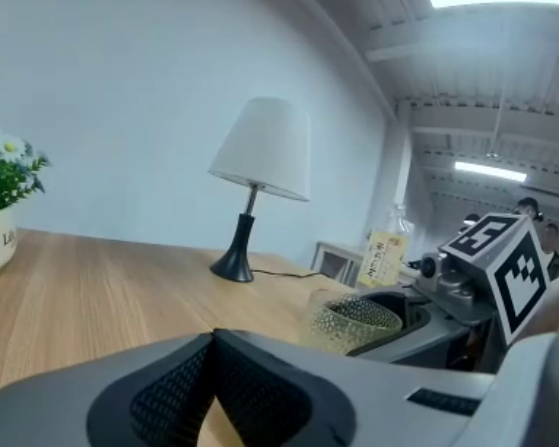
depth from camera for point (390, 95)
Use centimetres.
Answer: About 210.5 centimetres
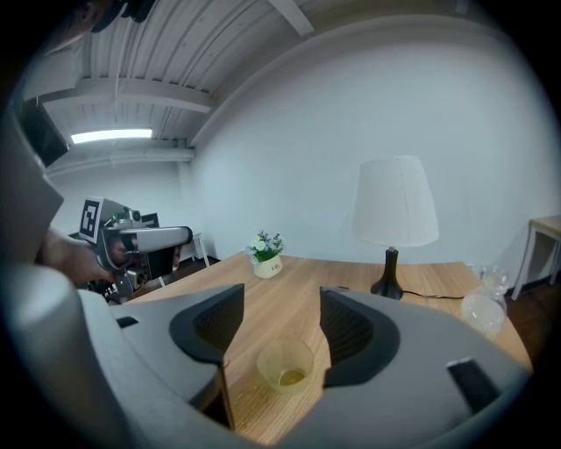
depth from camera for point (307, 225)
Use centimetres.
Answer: About 97.5 centimetres
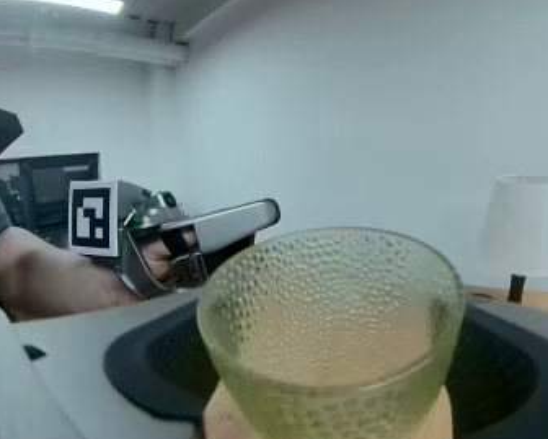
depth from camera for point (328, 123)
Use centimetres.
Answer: About 111.3 centimetres
